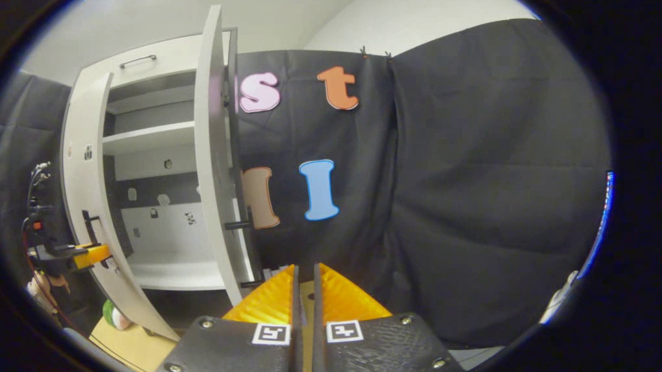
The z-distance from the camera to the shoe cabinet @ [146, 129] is 296 mm.
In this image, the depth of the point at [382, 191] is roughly 911 mm.
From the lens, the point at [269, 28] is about 1835 mm away.
